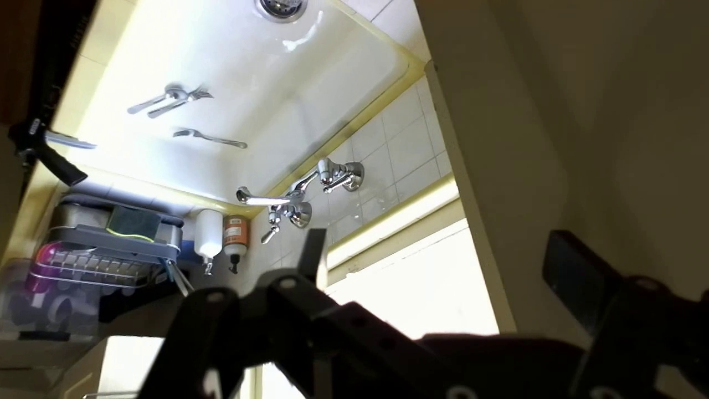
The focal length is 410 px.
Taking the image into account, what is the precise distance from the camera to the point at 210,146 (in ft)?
3.58

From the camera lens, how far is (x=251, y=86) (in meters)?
0.92

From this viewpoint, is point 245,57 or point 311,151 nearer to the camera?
point 245,57

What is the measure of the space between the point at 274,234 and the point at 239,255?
0.16 meters

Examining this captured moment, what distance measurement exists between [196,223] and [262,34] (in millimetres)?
616

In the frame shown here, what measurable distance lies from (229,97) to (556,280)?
91.7 centimetres

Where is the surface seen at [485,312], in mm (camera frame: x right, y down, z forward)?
(212, 186, 678)

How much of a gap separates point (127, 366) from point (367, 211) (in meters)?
0.79

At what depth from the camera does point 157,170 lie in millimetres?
1077

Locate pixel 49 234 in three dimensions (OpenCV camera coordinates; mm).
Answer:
(-781, 85, 1028)

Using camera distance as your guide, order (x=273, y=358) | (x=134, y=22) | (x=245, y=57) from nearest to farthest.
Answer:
(x=273, y=358) → (x=134, y=22) → (x=245, y=57)

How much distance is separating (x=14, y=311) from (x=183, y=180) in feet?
2.25

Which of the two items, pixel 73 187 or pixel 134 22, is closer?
pixel 134 22

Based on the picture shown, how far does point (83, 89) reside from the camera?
0.77 m

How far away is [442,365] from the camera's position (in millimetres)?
76

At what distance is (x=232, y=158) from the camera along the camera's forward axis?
1133mm

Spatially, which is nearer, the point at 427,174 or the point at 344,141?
the point at 427,174

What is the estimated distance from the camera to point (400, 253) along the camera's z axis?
830 millimetres

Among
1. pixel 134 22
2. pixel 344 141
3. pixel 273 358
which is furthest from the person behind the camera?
pixel 344 141

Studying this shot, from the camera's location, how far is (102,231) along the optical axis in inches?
42.17

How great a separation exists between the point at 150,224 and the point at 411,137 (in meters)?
0.81

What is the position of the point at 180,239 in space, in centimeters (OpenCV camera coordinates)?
(-53.6, 11.7, 122.8)

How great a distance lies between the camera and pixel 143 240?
1.14 m
